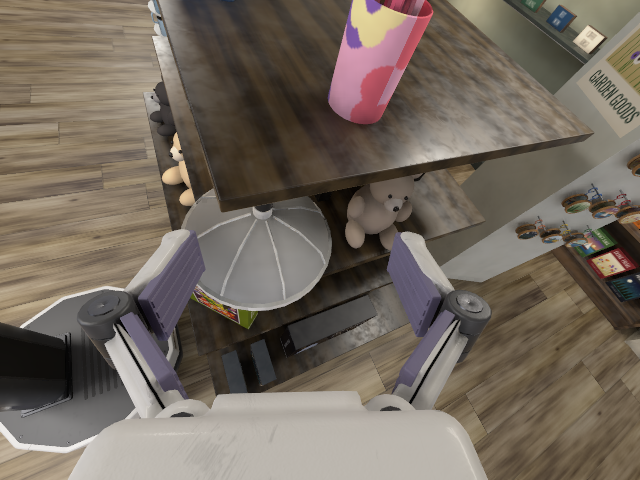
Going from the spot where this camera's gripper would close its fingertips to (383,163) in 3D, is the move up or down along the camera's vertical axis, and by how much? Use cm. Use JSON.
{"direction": "up", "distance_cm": 12.2}

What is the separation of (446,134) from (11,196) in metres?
2.148

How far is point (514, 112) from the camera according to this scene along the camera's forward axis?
23.10 inches

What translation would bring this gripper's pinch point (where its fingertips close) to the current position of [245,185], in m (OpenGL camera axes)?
(-0.080, 0.072, -0.189)

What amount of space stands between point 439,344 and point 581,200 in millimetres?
1347

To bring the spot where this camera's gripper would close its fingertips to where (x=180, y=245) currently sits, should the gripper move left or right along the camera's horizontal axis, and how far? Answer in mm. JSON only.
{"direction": "left", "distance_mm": 49}

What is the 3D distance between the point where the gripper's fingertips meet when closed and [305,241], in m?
0.448

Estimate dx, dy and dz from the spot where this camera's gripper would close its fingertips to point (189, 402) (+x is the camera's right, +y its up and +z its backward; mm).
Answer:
(-20, -34, 73)

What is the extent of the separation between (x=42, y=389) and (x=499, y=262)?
6.981 ft

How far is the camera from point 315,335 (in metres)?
0.980

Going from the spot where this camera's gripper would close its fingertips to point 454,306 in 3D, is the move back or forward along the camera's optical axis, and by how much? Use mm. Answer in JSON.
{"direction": "back", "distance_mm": 45}

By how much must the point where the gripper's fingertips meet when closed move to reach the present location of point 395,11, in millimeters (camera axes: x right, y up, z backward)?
(99, 271, -172)

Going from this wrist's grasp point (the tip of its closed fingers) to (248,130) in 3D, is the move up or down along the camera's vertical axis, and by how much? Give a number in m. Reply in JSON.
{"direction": "up", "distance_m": 0.159}

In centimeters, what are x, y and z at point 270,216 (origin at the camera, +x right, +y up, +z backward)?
(-10.5, 5.0, -56.1)

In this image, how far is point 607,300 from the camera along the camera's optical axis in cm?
197.1

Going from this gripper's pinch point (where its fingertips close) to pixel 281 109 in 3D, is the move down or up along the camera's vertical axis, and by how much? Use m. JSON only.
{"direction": "up", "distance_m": 0.208}

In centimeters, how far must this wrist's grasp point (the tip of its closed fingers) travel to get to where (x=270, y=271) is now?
42.0

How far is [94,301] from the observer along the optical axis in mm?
86

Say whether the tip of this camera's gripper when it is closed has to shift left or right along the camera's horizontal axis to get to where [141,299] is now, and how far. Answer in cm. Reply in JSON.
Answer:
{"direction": "left", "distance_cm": 4.9}

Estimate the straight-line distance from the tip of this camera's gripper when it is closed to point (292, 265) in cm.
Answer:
43.0
